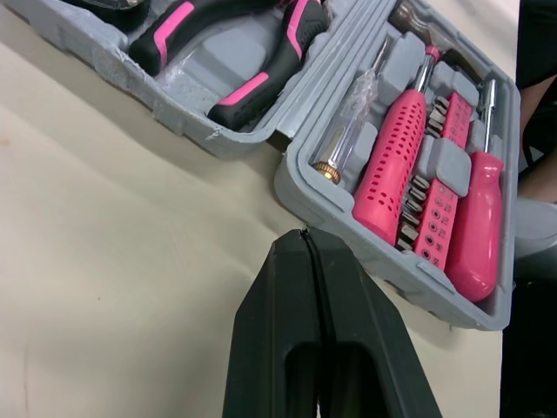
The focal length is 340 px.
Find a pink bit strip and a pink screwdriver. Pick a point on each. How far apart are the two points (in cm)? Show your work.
Pink bit strip: pixel (262, 77), depth ≈ 13.9 cm
Pink screwdriver: pixel (379, 193), depth ≈ 14.3 cm
Offset in the image plane ≈ 6.8 cm
Depth offset = 14.3 - 13.9 = 0.4 cm
Straight-line distance = sqrt(offset in the image plane^2 + depth offset^2) = sqrt(6.8^2 + 0.4^2) = 6.8 cm
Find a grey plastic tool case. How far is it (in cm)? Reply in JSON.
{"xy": [211, 65], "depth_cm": 14.2}
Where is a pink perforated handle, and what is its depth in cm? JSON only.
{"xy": [473, 260], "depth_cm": 14.8}
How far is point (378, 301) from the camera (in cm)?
6.5
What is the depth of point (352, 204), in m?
0.133
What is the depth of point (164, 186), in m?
0.124
